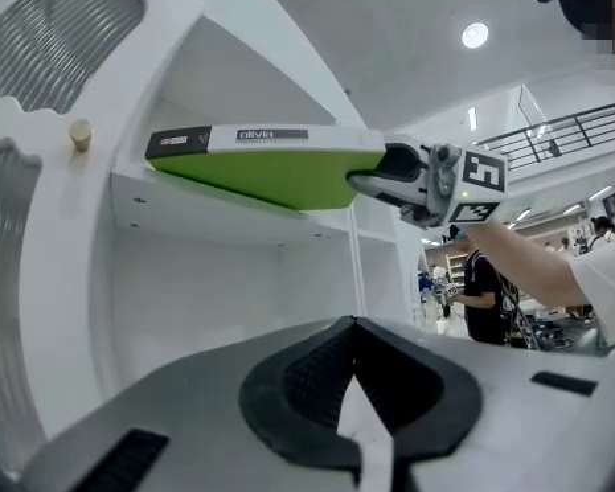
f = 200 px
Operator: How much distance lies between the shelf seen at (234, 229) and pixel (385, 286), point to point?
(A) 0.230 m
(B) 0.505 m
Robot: B
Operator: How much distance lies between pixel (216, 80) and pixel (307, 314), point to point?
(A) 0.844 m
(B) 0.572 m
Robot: B
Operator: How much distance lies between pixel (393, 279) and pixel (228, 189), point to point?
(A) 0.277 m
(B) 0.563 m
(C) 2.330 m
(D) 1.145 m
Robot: B
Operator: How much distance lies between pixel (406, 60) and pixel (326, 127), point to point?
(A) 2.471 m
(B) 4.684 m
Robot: B
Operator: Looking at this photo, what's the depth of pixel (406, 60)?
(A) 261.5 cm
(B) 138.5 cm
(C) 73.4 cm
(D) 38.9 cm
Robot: A
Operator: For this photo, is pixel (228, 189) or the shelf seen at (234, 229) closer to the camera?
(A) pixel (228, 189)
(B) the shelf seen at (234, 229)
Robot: A
